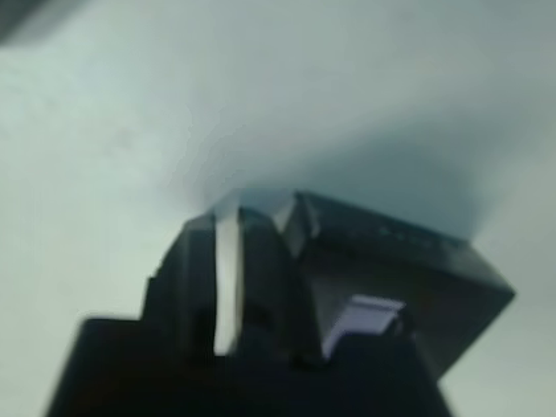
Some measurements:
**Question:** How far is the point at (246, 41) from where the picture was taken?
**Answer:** 10.1 cm

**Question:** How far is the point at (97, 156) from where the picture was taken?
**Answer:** 11.0 cm

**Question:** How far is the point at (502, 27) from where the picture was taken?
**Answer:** 10.3 cm

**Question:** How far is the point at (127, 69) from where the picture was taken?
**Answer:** 10.1 cm

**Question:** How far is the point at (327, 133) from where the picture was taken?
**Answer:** 11.1 cm

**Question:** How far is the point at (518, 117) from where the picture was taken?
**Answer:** 11.2 cm

